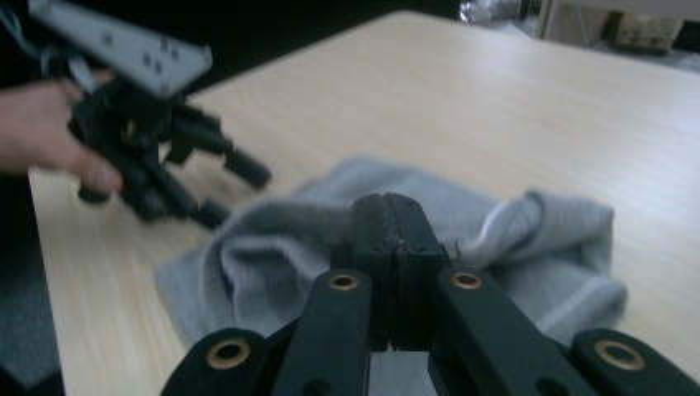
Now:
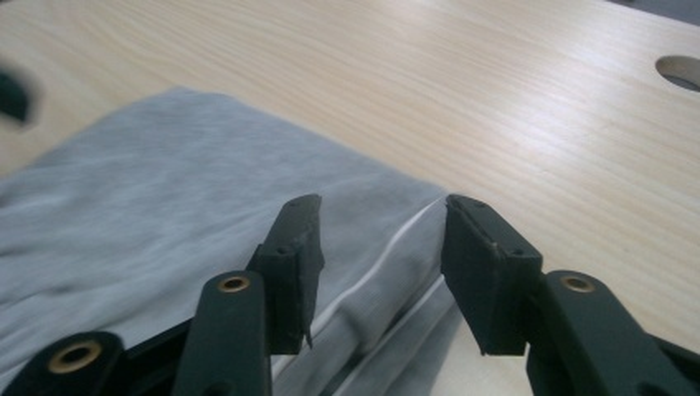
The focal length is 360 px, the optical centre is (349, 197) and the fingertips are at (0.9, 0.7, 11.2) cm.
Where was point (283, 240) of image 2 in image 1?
[505, 260]
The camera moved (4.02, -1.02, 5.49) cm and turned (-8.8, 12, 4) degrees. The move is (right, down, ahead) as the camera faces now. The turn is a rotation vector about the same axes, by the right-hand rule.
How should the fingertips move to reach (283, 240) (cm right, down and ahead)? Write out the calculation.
Match in image 1: (505, 260)
Lens distortion: small
Without the rotation = (505, 260) rotated by (8.8, -12, -4) degrees = (422, 194)
Shift in x = 422 − 283 = 139 px
Pixels from centre = 422 − 349 = 73 px
Depth = (focal length × move right − pixels from centre × move ahead) ÷ shift = (360 × 4.02 − 73 × 5.49) ÷ 139 = (1447.2 − 400.77) ÷ 139 = 1046.43 ÷ 139 = 7.5 cm
Right of the camera = (x − centre x) × depth ÷ focal length = (283 − 349) × 7.5 ÷ 360 = -1.4 cm
Down from the camera = (y − centre y) × depth ÷ focal length = (240 − 197) × 7.5 ÷ 360 = 0.9 cm
Offset = (right, down, depth) − fingertips = (-1.4, 0.9, 7.5) − (0.9, 0.7, 11.2) = (-2.3, 0.2, -3.7) cm
If I closed now, would that point be between the fingertips? maybe
